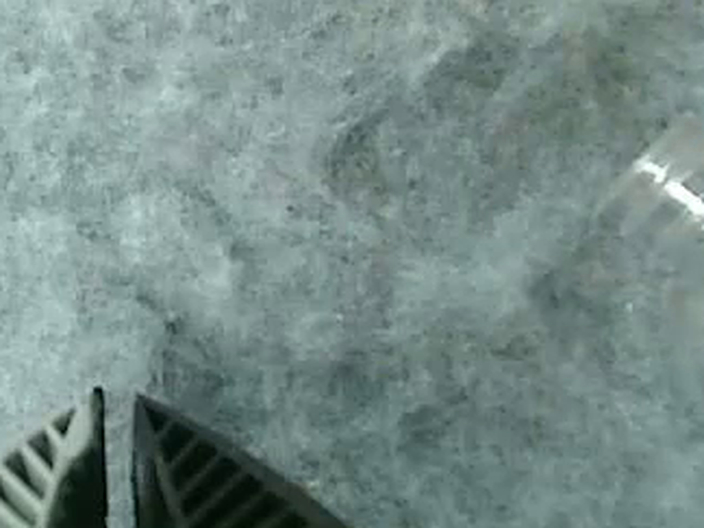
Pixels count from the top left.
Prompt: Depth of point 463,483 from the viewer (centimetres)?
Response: It's roughly 14.3 cm from the lens.

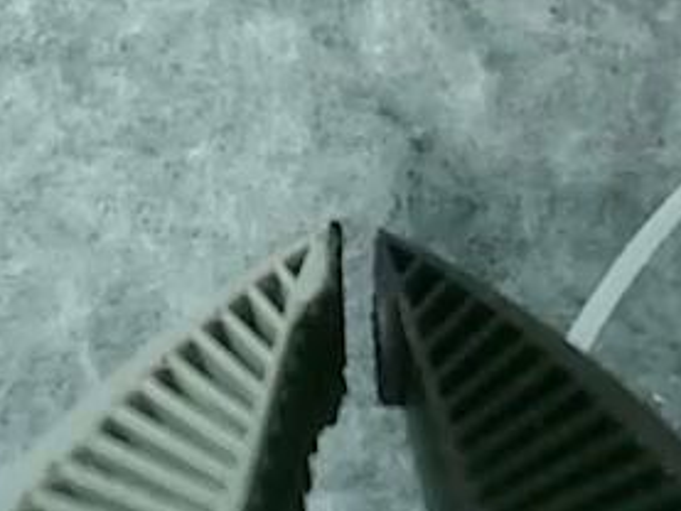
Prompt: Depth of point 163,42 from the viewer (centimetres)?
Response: It's roughly 15.1 cm from the lens.

